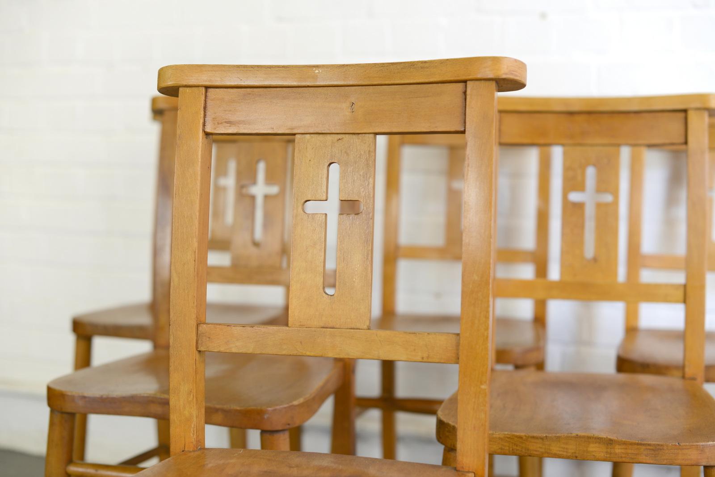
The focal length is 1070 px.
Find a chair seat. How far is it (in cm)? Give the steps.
Pixel: (225, 387)
Edge pixels: (47, 390), (337, 387)
Apparent size = √((337 - 47)² + (390 - 387)²) = 290 px
Physical size ≈ 37.0 cm
Depth = focal length × physical size / apparent size = 1070 × 37.0 / 290 = 136.5 cm
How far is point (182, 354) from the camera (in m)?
1.16
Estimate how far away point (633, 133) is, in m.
1.46
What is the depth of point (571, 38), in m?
1.89
